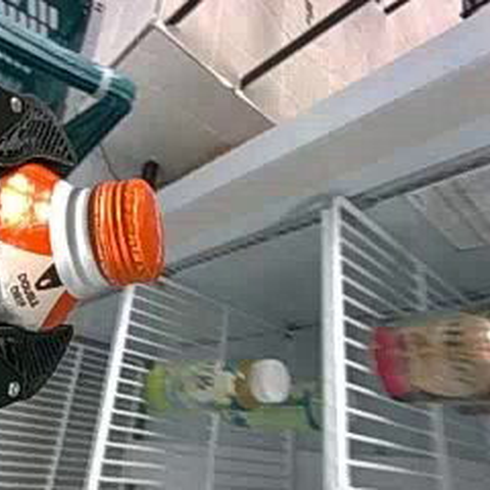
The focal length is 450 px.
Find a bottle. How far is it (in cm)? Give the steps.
Position in the image: (207, 386)
Opposite edges: (217, 361), (219, 410)
Apparent size = √((219 - 217)² + (410 - 361)²) = 49 px
Real size ≈ 4.7 cm
Distance from the camera = focal length · real size / apparent size = 450 · 4.7 / 49 = 43.2 cm
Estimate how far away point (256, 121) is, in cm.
139.4
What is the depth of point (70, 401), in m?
1.002
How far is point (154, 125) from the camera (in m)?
1.435
